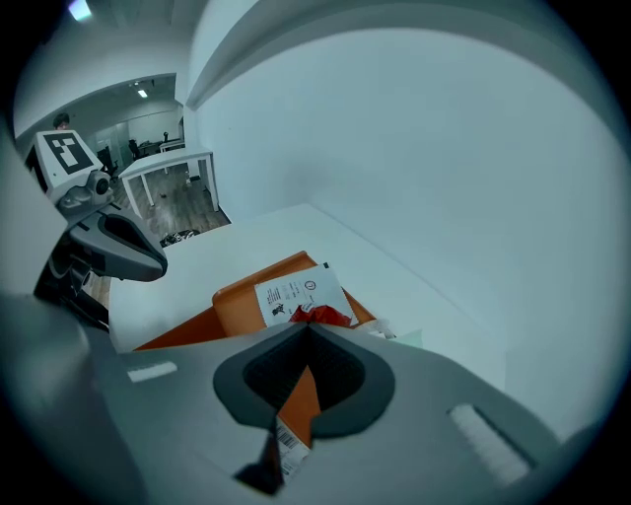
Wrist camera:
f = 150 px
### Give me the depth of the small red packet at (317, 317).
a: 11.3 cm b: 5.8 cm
a

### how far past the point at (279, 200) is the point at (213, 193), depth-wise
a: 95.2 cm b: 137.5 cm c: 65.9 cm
a

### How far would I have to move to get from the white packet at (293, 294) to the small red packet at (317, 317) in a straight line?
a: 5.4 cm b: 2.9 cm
a

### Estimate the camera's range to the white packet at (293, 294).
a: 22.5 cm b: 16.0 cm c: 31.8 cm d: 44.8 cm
b

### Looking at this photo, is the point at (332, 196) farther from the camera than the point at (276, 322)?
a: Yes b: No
a

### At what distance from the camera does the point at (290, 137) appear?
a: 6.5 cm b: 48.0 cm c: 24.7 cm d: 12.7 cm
b

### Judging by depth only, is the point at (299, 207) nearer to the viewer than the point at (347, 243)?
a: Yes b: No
b

